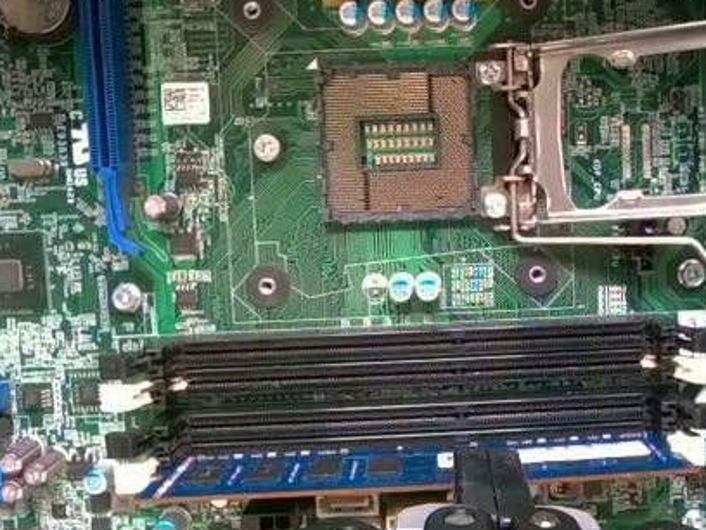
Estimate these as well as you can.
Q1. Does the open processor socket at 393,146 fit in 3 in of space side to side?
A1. Yes.

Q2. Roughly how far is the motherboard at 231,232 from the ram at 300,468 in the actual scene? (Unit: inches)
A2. 2.6

